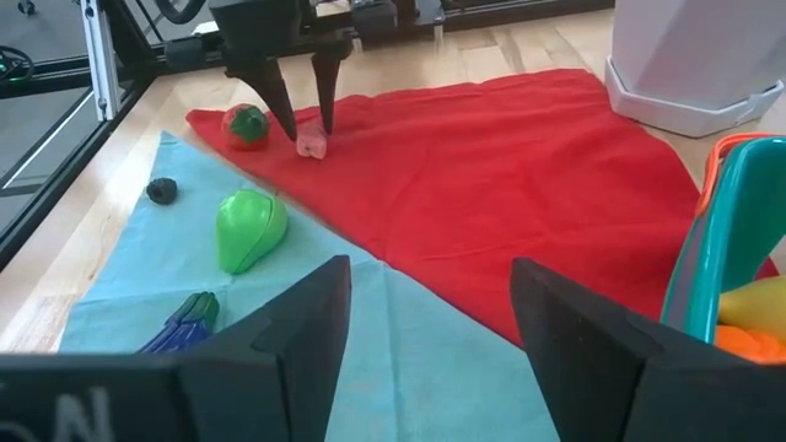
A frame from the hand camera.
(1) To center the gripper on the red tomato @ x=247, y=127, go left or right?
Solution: From what I can see, left.
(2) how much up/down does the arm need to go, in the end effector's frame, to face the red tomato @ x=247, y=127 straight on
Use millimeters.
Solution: Roughly 4 mm up.
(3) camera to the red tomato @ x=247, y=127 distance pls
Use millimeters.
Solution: 379 mm, roughly.
